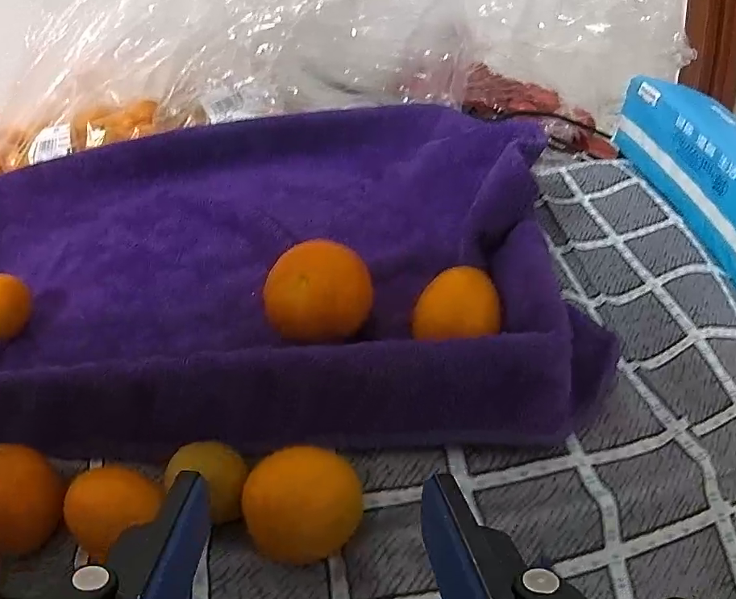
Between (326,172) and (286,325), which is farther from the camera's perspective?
(326,172)

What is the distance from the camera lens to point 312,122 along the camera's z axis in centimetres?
30.0

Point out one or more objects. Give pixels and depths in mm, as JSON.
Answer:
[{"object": "checked blanket", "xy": [708, 496], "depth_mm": 130}, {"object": "purple towel", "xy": [224, 229], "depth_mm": 257}]

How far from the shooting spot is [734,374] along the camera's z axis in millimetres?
168

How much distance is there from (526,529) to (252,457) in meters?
0.091

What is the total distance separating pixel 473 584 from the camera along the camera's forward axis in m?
0.074

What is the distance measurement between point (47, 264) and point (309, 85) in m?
0.204

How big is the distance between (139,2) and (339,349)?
353 millimetres

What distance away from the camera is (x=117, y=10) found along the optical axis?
316 mm

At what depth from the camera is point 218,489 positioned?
0.134 meters

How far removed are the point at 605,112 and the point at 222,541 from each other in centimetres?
40.6

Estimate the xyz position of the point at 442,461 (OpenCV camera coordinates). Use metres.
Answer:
(0.025, 0.052, 0.156)

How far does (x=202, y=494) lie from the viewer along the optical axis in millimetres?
99

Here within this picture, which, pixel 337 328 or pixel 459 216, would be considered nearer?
pixel 337 328

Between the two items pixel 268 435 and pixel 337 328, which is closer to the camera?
pixel 268 435

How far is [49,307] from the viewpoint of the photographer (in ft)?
0.716

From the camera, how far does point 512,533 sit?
0.131 metres

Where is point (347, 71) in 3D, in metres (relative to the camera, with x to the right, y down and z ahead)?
(-0.011, -0.154, 0.311)
